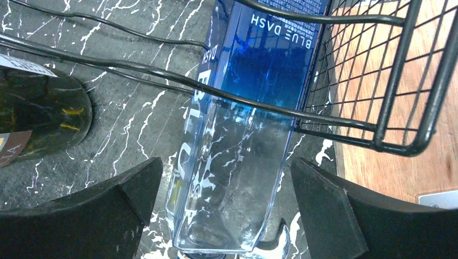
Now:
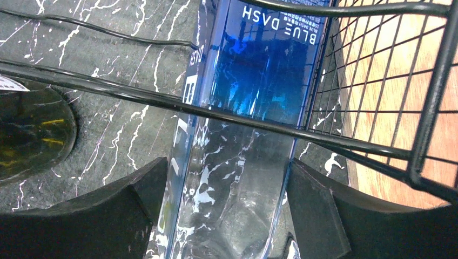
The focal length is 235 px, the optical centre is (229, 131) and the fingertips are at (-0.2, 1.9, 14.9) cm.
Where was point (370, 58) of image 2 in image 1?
[352, 60]
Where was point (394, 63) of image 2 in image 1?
[369, 63]
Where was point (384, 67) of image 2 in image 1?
[362, 67]
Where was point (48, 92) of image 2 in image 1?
[70, 79]
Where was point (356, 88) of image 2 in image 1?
[342, 84]
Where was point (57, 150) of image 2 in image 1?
[72, 133]
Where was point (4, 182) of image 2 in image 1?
[19, 159]
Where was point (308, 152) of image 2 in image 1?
[301, 145]
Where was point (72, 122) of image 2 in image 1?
[89, 108]
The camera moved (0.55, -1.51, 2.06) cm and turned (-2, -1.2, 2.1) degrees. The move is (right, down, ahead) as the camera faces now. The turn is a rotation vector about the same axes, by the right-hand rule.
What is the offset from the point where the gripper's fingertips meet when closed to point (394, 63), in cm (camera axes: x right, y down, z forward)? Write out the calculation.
In image 1: (369, 63)
Lens distortion: too large to triangulate
Depth ≈ 17.5 cm
Right of the camera ≈ 12.5 cm
Down from the camera ≈ -5.2 cm
From the fingertips = (right, down, depth) - fingertips = (12.5, -5.2, 17.5) - (-0.2, 1.9, 14.9) = (12.7, -7.1, 2.6) cm
Between the fingers? no
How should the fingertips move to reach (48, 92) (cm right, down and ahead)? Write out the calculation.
In image 1: (70, 79)
Lens distortion: small
With the camera's turn undone = (70, 79) rotated by (2, 1.2, -2.1) degrees = (74, 77)
Shift in x = 74 - 48 = 26 px
Pixels from centre = 74 - 229 = -155 px
Depth = (focal length · move right - pixels from centre · move ahead) / shift = (235 · 0.55 - (-155) · 2.06) / 26 = (129.25 - (-319.3)) / 26 = 448.55 / 26 = 17.3 cm
Right of the camera ≈ -13.5 cm
Down from the camera ≈ -2.9 cm
From the fingertips = (right, down, depth) - fingertips = (-13.5, -2.9, 17.3) - (-0.2, 1.9, 14.9) = (-13.3, -4.8, 2.4) cm
Between the fingers? no
